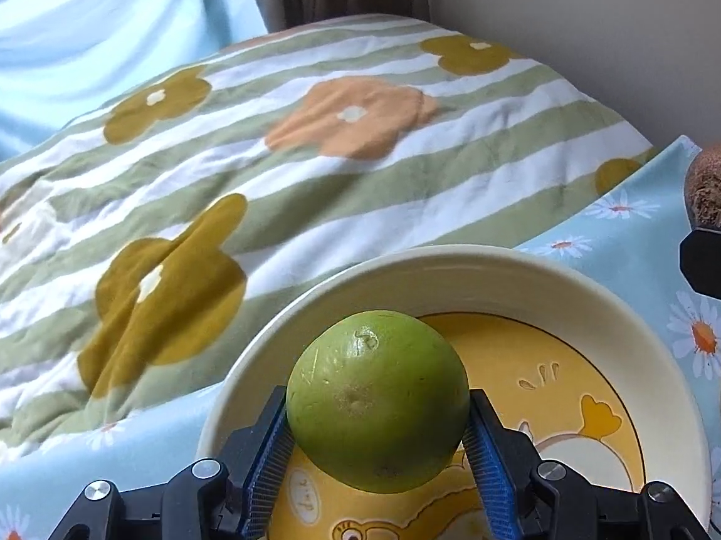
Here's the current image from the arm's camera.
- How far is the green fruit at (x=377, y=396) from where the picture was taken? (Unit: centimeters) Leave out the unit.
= 9.3
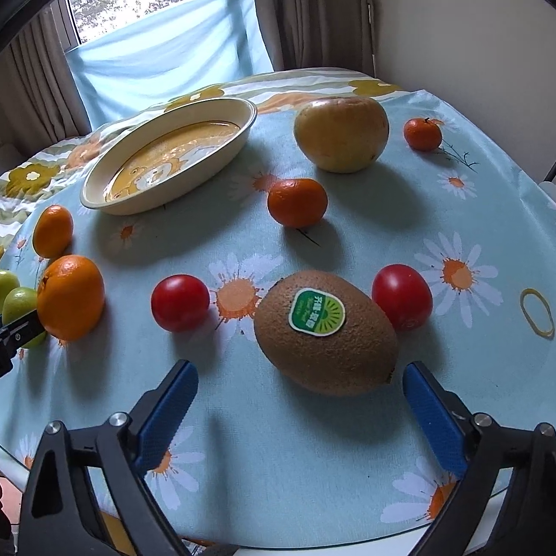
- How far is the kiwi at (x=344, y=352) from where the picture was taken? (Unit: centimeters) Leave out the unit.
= 9.3
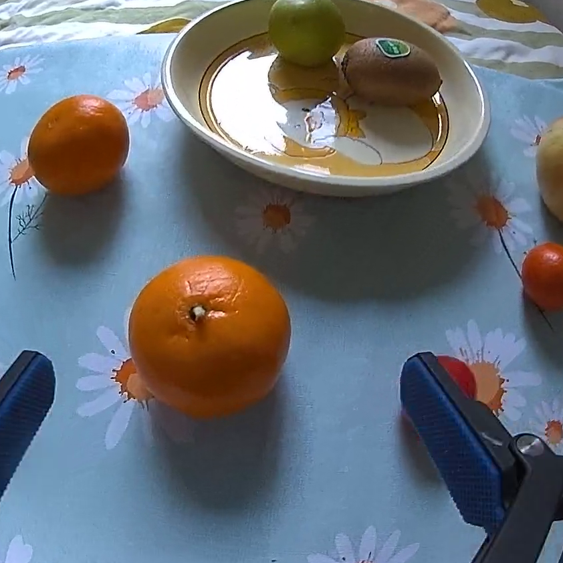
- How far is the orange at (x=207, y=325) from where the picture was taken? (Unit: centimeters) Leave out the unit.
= 12.8
